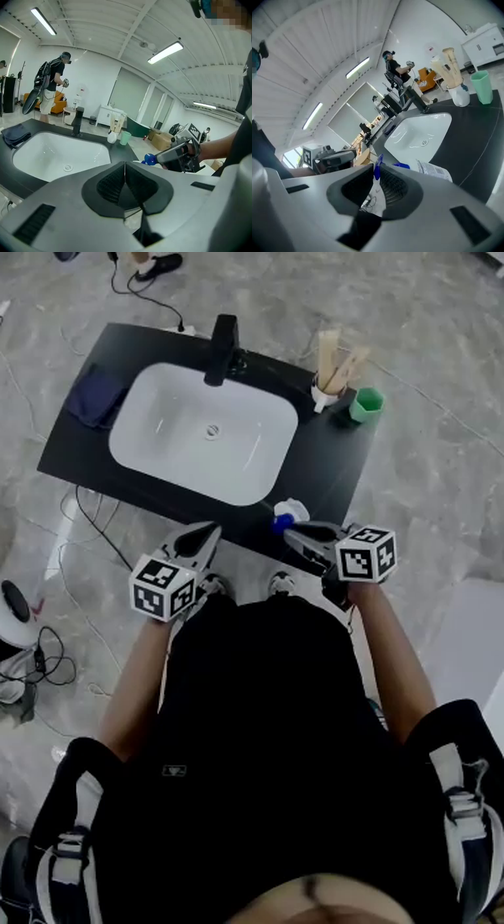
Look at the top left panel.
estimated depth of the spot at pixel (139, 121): 12 feet.
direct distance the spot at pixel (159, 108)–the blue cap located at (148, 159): 13 feet.
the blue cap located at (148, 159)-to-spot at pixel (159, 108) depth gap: 12 feet.
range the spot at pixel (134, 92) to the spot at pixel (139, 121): 5 feet.
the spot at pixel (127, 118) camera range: 11 feet.
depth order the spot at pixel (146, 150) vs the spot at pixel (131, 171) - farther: The spot at pixel (146, 150).
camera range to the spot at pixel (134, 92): 10 feet.
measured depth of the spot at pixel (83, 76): 7 feet.
